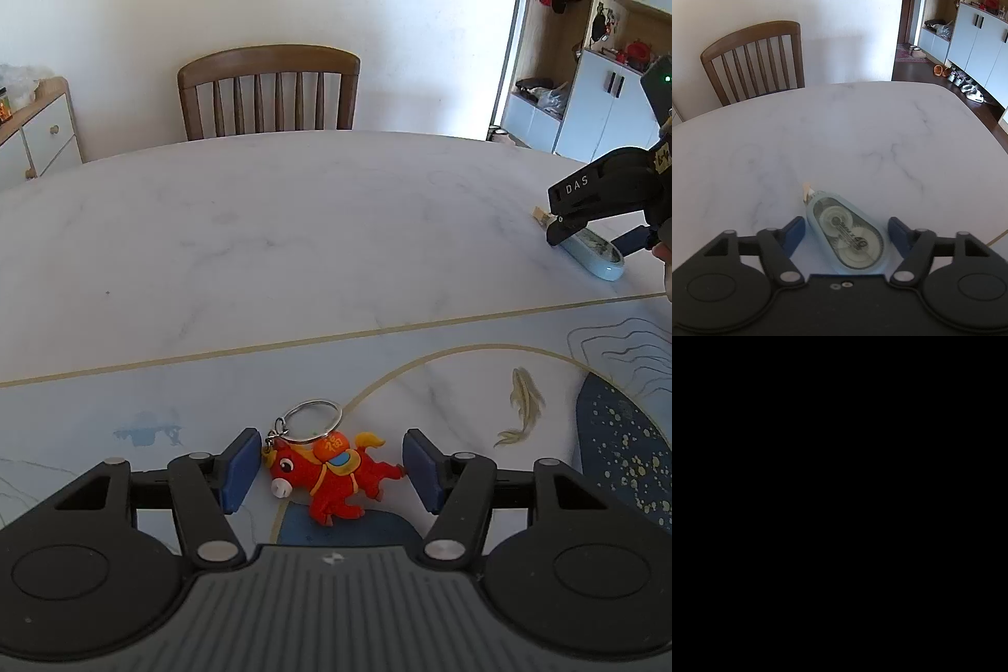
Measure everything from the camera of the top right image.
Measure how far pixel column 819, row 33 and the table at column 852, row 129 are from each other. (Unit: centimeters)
81.5 cm
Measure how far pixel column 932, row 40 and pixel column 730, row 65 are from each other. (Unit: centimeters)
238.4 cm
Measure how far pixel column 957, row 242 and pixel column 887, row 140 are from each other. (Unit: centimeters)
16.1 cm
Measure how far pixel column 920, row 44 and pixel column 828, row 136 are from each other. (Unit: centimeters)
282.1 cm
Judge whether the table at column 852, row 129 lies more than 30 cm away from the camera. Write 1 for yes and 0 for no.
0
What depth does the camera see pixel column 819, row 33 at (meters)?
0.763 m
